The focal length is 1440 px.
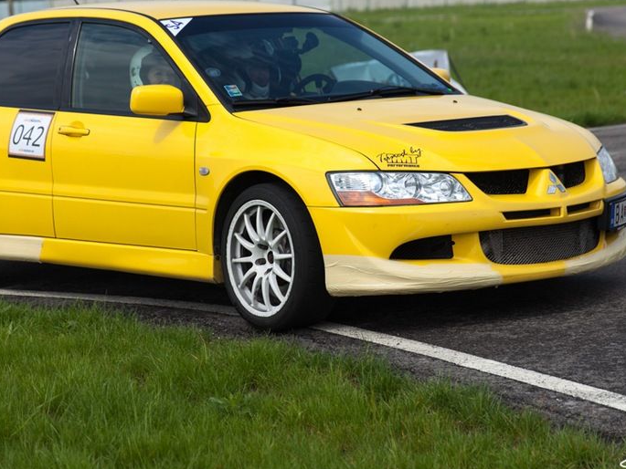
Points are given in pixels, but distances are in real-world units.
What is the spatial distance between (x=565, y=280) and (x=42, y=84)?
2.99m

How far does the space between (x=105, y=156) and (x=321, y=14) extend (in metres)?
1.69

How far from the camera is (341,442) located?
4587 millimetres

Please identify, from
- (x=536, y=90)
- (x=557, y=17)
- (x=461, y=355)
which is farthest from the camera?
(x=557, y=17)

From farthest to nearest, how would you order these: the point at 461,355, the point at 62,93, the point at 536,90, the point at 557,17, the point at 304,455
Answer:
the point at 557,17 > the point at 536,90 > the point at 62,93 > the point at 461,355 > the point at 304,455

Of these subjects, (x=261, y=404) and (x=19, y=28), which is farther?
(x=19, y=28)

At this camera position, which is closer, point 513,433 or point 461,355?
point 513,433

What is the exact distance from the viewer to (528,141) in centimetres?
669

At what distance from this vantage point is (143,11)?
762 centimetres

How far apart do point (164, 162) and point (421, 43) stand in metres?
39.2

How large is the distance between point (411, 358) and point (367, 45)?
8.82ft

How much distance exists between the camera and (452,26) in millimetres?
59138

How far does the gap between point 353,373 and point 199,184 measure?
1.72 meters

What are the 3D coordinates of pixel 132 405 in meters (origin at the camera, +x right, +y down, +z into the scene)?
(-0.62, 0.59, 4.98)

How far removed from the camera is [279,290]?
6.53 meters

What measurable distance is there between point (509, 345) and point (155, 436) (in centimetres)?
199

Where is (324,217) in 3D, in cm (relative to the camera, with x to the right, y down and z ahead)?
(5, -7, 634)

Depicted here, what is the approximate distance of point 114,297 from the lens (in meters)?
7.65

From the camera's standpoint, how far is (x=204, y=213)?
683cm

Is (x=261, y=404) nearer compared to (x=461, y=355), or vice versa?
(x=261, y=404)

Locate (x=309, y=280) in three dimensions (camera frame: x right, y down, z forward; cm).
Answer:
(-2, 20, 639)

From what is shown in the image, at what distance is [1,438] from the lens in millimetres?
4733

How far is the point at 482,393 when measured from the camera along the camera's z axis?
16.4 feet
